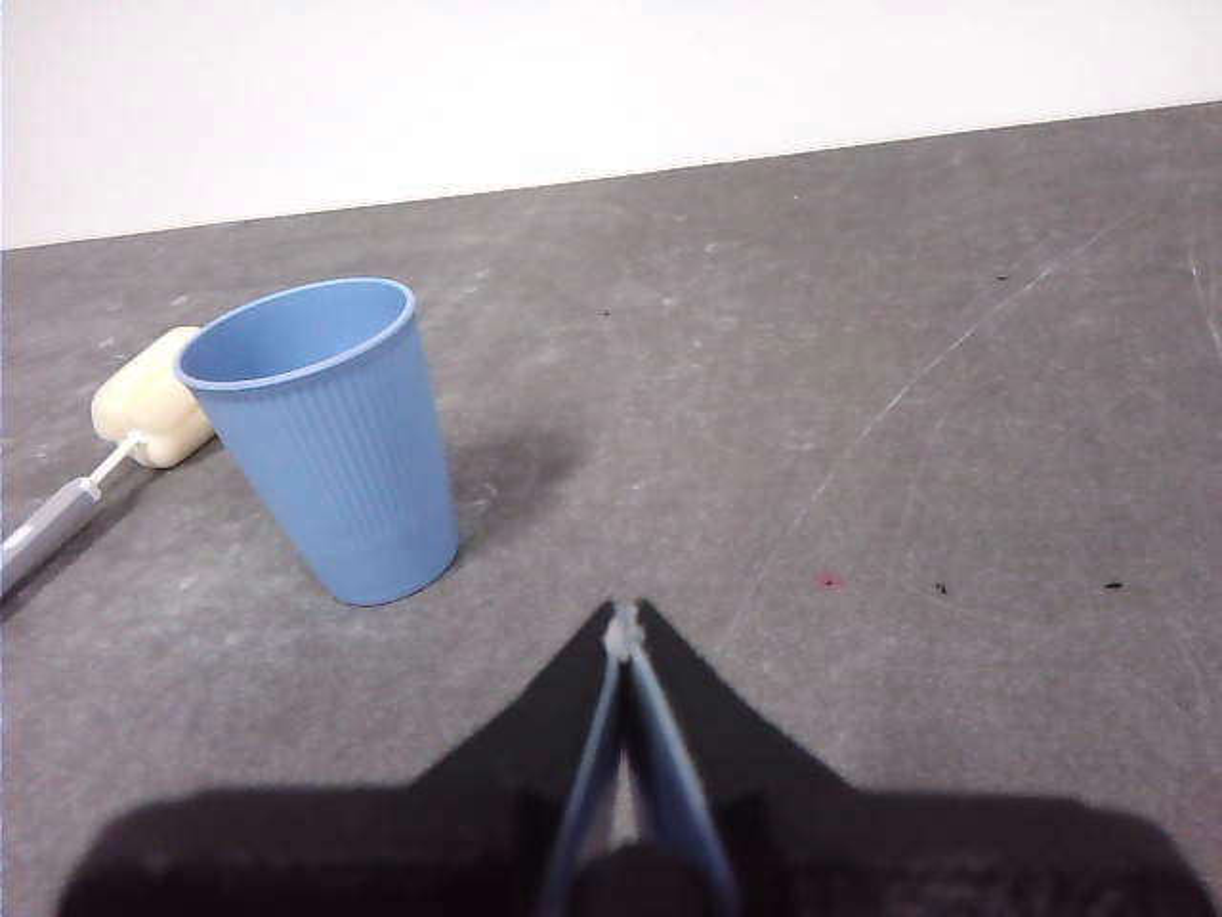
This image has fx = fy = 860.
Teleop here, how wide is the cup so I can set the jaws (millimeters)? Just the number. 67
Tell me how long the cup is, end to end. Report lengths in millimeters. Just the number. 122
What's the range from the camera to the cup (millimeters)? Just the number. 292
